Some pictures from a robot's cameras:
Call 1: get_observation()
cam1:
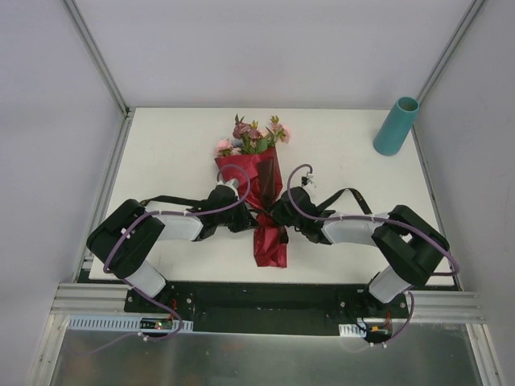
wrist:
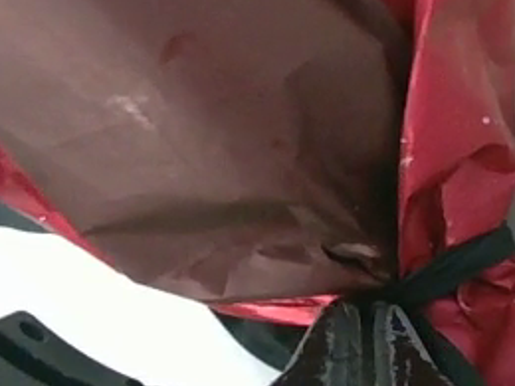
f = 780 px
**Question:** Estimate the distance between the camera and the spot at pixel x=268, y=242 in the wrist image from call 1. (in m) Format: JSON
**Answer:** {"estimate_m": 0.141}

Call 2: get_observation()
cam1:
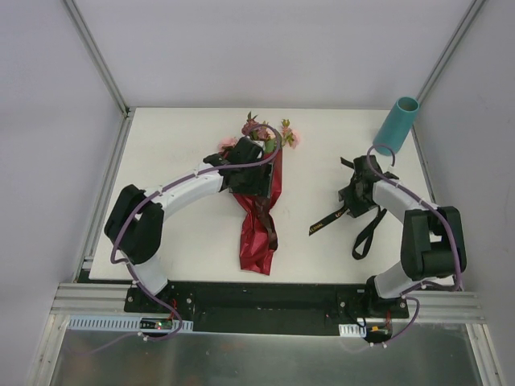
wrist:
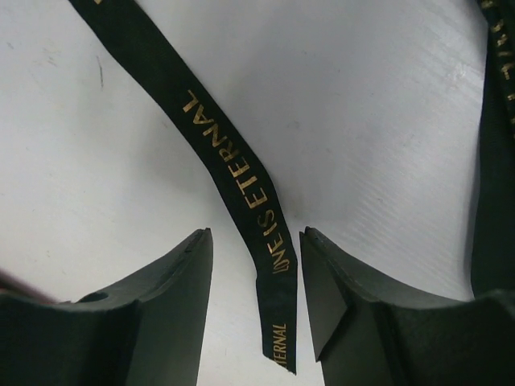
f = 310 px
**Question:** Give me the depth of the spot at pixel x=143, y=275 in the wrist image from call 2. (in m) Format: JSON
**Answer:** {"estimate_m": 0.090}

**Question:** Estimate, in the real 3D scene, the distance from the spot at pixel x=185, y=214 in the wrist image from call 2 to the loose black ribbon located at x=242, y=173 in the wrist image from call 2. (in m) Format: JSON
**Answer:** {"estimate_m": 0.047}

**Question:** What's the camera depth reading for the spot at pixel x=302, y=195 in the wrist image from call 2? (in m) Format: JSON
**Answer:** {"estimate_m": 0.157}

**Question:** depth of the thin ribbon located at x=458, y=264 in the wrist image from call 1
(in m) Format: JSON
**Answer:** {"estimate_m": 0.138}

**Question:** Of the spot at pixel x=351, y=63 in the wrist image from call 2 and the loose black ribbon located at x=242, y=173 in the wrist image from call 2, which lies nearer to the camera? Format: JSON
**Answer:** {"estimate": "spot at pixel x=351, y=63 in the wrist image from call 2"}

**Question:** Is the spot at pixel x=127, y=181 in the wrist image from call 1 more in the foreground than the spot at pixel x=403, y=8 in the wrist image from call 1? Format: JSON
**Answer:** {"estimate": true}

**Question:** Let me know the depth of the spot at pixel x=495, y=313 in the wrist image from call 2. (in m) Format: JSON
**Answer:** {"estimate_m": 0.033}

